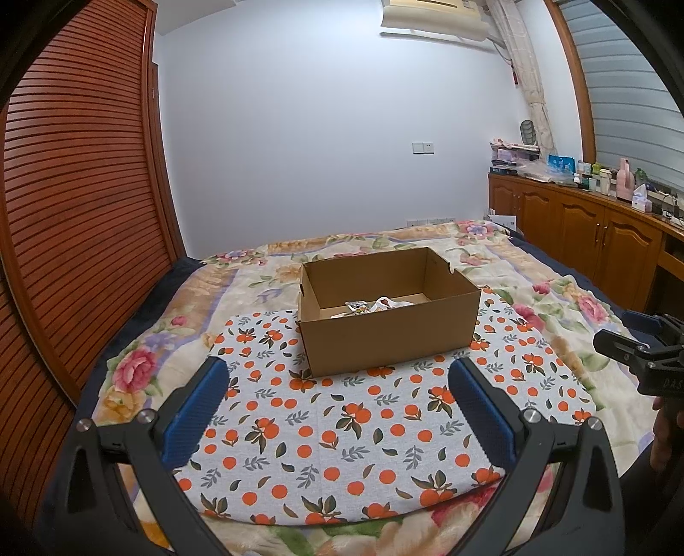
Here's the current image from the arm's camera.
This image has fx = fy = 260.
**Depth estimate for the cardboard box at pixel column 389, row 338, please. (in m)**
Maybe 0.41 m.

**I'd like to know the distance between the cardboard box at pixel column 389, row 338 and pixel column 425, row 152. (in m)**
~1.79 m

**How far is pixel column 373, row 100 away from pixel column 222, row 196 (m)?**
About 1.32 m apart.

**Is the gap between the camera and pixel column 219, row 163 smaller than 0.7 m?**
no

**depth of pixel column 126, row 376
(in m)**
Roughly 0.38 m.

**Estimate depth: pixel column 425, row 152. (in m)**
That's 1.73 m.

